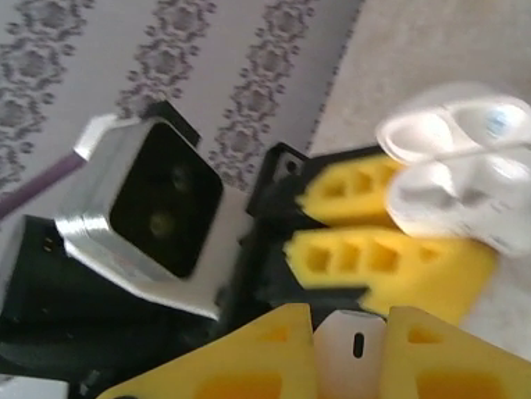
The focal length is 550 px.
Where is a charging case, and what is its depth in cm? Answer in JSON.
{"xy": [473, 180], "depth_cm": 15.0}
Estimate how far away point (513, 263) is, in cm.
42.8
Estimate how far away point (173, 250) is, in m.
0.172
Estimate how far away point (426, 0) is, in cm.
64.2
